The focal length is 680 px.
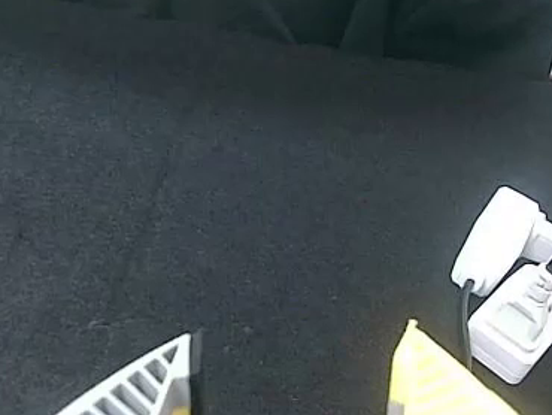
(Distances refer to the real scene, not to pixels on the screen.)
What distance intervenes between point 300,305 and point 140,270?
7.0 cm

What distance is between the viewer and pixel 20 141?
336mm

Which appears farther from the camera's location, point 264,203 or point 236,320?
point 264,203

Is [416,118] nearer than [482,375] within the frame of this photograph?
No

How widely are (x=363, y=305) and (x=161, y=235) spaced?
9.5 centimetres

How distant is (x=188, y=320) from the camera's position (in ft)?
0.898

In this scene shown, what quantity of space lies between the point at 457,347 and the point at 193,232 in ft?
0.411

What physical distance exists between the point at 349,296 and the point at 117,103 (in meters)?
0.169

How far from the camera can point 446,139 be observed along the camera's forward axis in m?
0.395

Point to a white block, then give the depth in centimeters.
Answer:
(497, 232), 30.8 centimeters

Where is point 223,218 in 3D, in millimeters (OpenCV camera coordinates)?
(-25, 5, 320)

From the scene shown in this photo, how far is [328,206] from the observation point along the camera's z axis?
1.111 feet

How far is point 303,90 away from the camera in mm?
409

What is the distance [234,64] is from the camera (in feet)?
1.372

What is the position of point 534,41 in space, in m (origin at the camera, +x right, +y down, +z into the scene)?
(0.175, -0.113, 0.479)

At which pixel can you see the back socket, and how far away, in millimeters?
(525, 315), 264 millimeters

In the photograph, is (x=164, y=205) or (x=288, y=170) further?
(x=288, y=170)

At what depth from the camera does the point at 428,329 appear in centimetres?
29.3

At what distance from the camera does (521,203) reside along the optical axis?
31.9 centimetres
